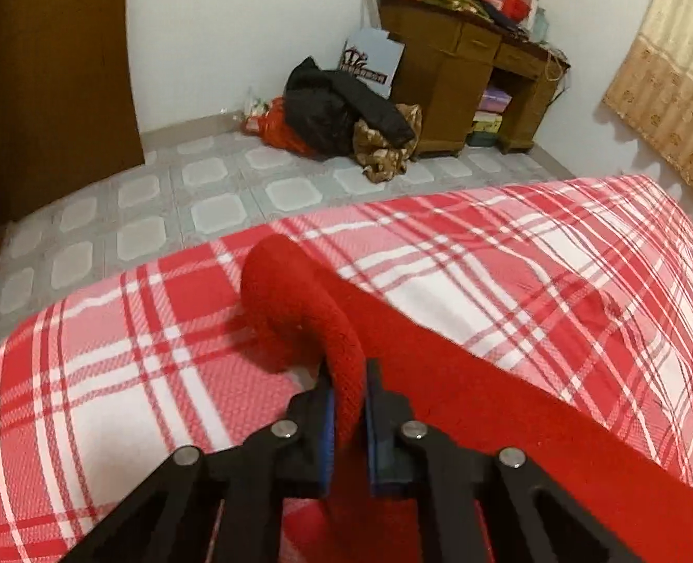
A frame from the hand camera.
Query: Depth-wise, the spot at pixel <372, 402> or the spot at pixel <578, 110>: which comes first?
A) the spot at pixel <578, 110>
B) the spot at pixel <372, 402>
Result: B
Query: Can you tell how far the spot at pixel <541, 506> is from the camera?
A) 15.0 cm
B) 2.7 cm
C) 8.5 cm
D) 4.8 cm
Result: D
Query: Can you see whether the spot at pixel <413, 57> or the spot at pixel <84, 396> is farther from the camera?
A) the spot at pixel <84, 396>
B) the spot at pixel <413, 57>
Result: B
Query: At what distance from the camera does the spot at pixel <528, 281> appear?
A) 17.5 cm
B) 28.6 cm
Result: A
